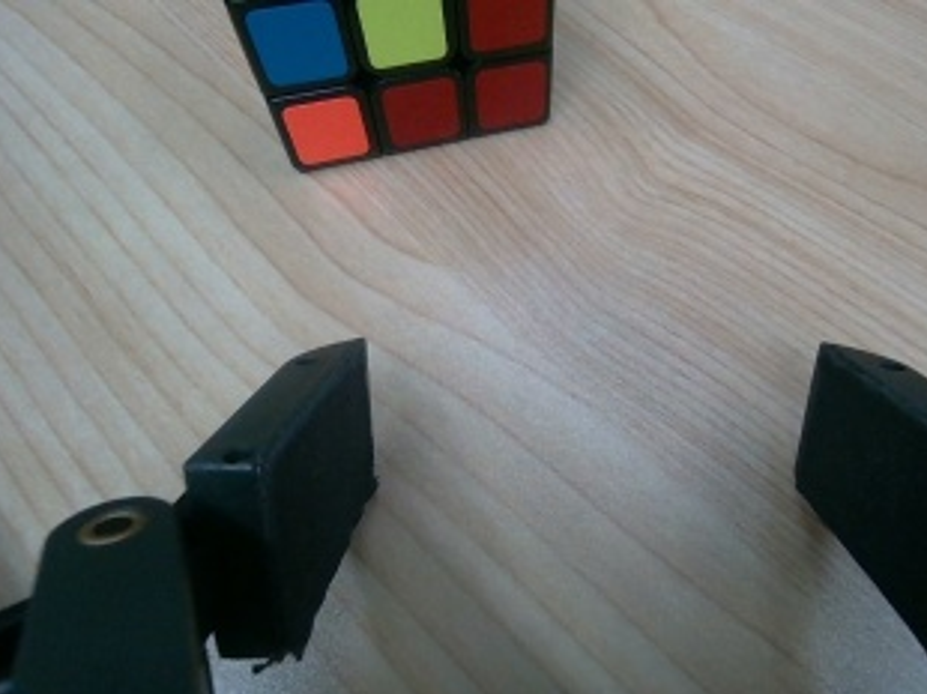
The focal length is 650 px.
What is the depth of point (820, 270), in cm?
12.3
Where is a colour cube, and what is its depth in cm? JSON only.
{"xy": [393, 76], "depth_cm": 12.2}
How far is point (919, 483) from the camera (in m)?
0.070
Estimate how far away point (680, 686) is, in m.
0.089
